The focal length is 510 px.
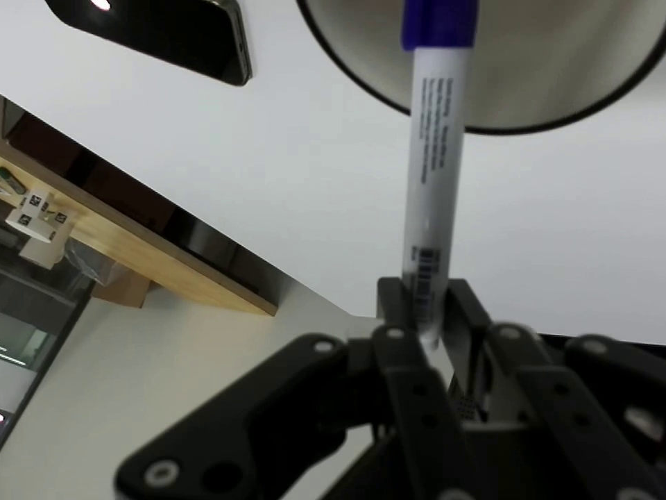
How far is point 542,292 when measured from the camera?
18.66 inches

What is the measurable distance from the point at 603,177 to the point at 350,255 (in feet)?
1.058

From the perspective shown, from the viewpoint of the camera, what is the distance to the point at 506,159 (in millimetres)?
314

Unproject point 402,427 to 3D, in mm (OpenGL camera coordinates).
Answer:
(12, -30, -87)

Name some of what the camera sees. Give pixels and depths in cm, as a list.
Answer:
- blue marker [433, 146]: 13.5 cm

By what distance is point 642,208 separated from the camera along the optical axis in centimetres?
30.6

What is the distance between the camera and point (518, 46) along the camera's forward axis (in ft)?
0.484

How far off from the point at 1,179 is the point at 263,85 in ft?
3.538

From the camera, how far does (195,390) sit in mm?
1602

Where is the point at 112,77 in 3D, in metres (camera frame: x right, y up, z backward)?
(-0.183, 0.143, -0.424)

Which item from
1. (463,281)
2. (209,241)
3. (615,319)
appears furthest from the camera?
(209,241)

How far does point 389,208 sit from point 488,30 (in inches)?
11.49

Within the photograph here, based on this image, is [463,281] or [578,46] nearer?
[578,46]

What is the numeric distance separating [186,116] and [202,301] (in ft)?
4.591

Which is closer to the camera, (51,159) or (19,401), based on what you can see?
(51,159)

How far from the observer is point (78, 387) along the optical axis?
2269 millimetres

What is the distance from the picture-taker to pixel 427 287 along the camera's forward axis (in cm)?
15.3

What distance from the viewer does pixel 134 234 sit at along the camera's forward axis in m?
1.231
